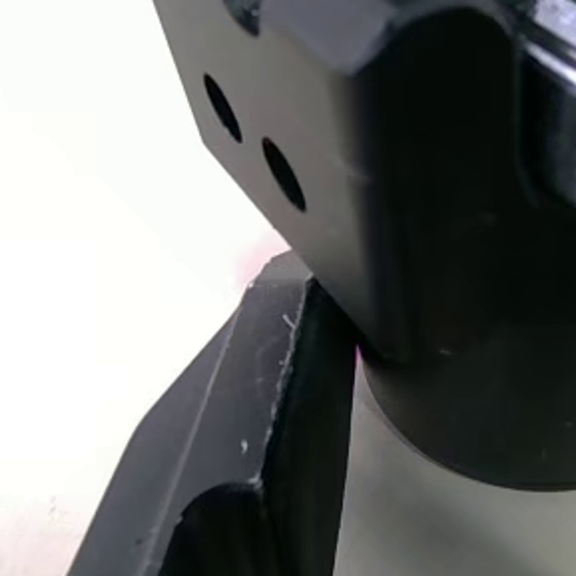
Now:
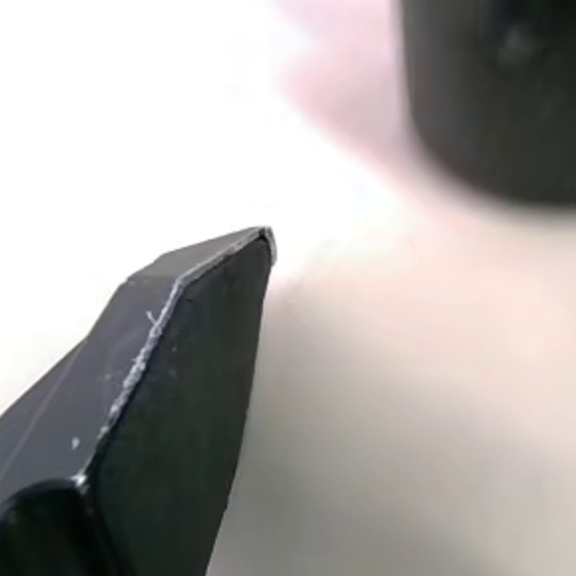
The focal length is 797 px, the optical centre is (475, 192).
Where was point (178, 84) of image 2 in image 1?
[213, 227]
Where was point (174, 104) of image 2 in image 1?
[206, 251]
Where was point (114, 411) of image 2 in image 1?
on the gripper
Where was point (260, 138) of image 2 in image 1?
hidden
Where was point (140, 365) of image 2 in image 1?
on the gripper
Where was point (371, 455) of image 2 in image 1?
out of view
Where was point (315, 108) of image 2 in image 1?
hidden
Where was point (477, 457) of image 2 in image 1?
out of view
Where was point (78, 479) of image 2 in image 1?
on the gripper
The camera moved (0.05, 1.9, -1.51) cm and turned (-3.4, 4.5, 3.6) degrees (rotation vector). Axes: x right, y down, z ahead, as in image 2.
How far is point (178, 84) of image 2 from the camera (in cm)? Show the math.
Same point in image 1: (213, 227)
Lens distortion: small
Without the rotation = (213, 227) rotated by (3.4, -4.5, -3.6) degrees = (143, 199)
Disparity in y = 199 - 84 = 115 px
Pixels from centre = 199 - 192 = 7 px
Depth = (focal length × move down - pixels from centre × move ahead) / disparity = (797 × 1.9 - 7 × (-1.51)) / 115 = (1514.3 - (-10.57)) / 115 = 1524.87 / 115 = 13.3 cm
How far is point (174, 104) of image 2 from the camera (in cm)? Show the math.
Same point in image 1: (206, 251)
Lens distortion: small
Without the rotation = (206, 251) rotated by (3.4, -4.5, -3.6) degrees = (138, 224)
Disparity in y = 224 - 104 = 120 px
Pixels from centre = 224 - 192 = 32 px
Depth = (focal length × move down - pixels from centre × move ahead) / disparity = (797 × 1.9 - 32 × (-1.51)) / 120 = (1514.3 - (-48.32)) / 120 = 1562.62 / 120 = 13.0 cm
